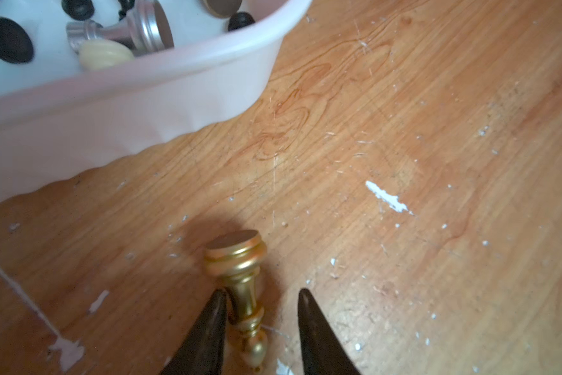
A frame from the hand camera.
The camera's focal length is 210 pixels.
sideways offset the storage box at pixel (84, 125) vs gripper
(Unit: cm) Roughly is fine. left 6 centimeters
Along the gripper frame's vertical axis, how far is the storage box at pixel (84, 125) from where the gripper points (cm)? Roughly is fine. up 7 centimeters
